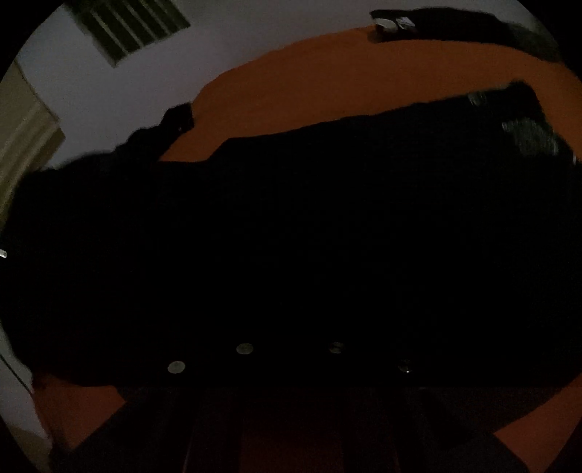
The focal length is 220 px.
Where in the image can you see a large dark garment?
(291, 237)

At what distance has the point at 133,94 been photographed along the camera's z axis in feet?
1.888
